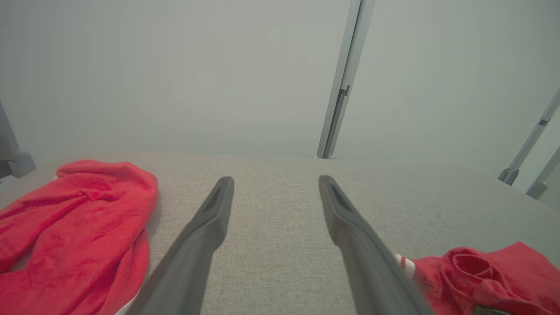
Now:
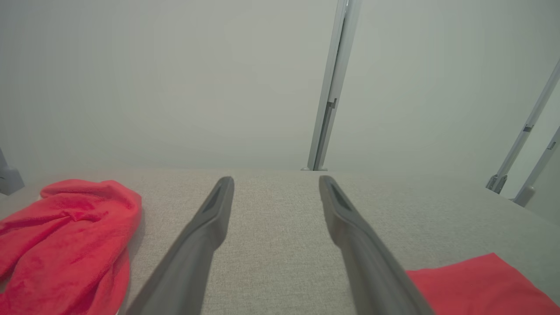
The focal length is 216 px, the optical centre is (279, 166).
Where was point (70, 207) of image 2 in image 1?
[87, 187]
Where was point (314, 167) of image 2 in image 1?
[323, 155]
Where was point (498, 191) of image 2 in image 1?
[510, 183]
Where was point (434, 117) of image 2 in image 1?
[448, 107]
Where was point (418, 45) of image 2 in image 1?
[436, 30]
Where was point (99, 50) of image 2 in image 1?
[110, 31]
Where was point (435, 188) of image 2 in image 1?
[449, 178]
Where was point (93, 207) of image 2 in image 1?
[110, 187]
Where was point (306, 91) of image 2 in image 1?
[318, 77]
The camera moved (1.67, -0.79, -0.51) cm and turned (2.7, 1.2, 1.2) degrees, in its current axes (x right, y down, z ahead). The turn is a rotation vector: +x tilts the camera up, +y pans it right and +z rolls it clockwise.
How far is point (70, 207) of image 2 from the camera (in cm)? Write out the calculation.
Match in image 1: (87, 187)
Lens distortion: too large to triangulate
Depth ≈ 25.5 cm
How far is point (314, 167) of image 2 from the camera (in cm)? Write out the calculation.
Match in image 1: (323, 155)
Lens distortion: small
Without the rotation = (323, 155) rotated by (-2.7, -1.2, -1.2) degrees = (318, 164)
Disparity in x = 318 - 314 = 4 px, too small to triangulate
Depth ≈ 83.9 cm
